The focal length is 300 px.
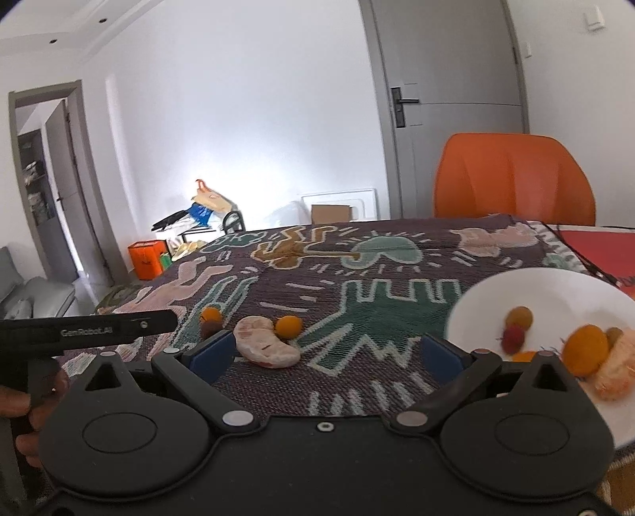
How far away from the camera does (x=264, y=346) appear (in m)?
0.26

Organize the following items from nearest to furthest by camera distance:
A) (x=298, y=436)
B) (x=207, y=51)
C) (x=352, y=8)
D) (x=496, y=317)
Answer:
1. (x=298, y=436)
2. (x=496, y=317)
3. (x=352, y=8)
4. (x=207, y=51)

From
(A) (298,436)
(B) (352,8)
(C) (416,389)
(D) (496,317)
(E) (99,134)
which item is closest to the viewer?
(A) (298,436)

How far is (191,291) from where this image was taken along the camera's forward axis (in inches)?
16.11

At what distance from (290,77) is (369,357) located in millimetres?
1767

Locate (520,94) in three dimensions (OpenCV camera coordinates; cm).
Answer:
(110.7, -95.4, 120.9)

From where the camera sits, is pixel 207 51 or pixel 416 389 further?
pixel 207 51

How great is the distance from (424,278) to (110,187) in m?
2.82

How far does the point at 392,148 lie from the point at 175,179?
1626 millimetres

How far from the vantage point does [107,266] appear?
2393 mm

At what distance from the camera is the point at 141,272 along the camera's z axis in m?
2.35

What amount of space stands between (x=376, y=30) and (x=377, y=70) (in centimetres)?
26.1

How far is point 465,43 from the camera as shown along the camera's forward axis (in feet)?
3.87

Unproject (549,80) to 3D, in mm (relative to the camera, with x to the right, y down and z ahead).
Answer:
(1060, -863, 896)

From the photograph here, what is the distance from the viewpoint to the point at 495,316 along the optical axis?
9.02 inches

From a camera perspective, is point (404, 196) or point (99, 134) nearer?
point (404, 196)

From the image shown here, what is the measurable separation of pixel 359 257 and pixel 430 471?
391 mm

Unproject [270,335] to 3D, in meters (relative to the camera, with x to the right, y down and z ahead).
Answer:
(-0.054, 0.071, 0.278)

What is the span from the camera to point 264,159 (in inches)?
71.08

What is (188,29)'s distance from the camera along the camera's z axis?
147.0 centimetres

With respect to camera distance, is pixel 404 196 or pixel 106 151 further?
pixel 106 151

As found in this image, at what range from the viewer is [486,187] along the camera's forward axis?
0.68 metres

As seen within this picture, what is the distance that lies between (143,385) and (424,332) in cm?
23.7
